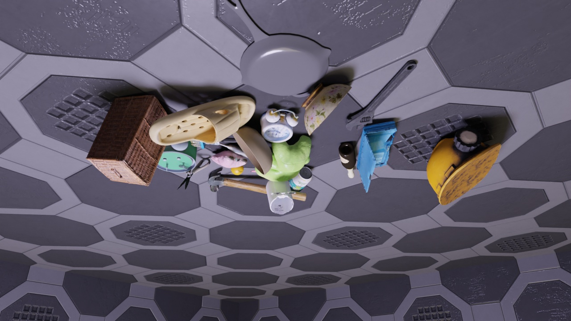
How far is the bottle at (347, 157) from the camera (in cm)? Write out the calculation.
Edges: (346, 141), (351, 178)
True size ≈ 11.4 cm
Size in the image = sqrt((351 - 346)^2 + (178 - 141)^2) = 37 px
Focal length ≈ 410 px
Distance from the camera = focal length * true size / size in the image = 410 * 11.4 / 37 = 126.3 cm
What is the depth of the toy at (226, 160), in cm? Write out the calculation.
Edges: (209, 158), (247, 161)
True size ≈ 11.2 cm
Size in the image = sqrt((247 - 209)^2 + (161 - 158)^2) = 38 px
Distance from the camera = focal length * true size / size in the image = 410 * 11.2 / 38 = 120.8 cm
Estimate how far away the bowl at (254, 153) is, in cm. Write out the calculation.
Edges: (239, 128), (270, 169)
True size ≈ 13.7 cm
Size in the image = sqrt((270 - 239)^2 + (169 - 128)^2) = 51 px
Distance from the camera = focal length * true size / size in the image = 410 * 13.7 / 51 = 110.1 cm
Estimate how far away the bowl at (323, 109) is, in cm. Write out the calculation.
Edges: (349, 85), (307, 133)
True size ≈ 14.7 cm
Size in the image = sqrt((349 - 307)^2 + (133 - 85)^2) = 64 px
Distance from the camera = focal length * true size / size in the image = 410 * 14.7 / 64 = 94.2 cm
